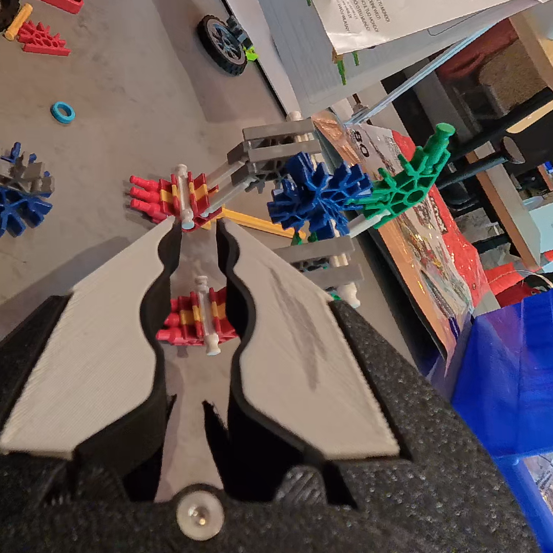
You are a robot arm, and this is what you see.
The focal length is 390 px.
Tell me how far into the scene the point at (421, 446) sits, measured from the camera. -> about 0.071 m
i need the depth for the point at (50, 437) -> about 0.059 m
Tell me how far it is between the point at (447, 419) and the point at (447, 339). -> about 0.288 m
How far into the scene is the point at (253, 132), counting from the camera? -> about 0.153 m
Determine the additional camera distance of the point at (535, 105) over the point at (447, 419). -> about 1.107 m
Estimate depth: the point at (535, 360). -> about 0.366 m
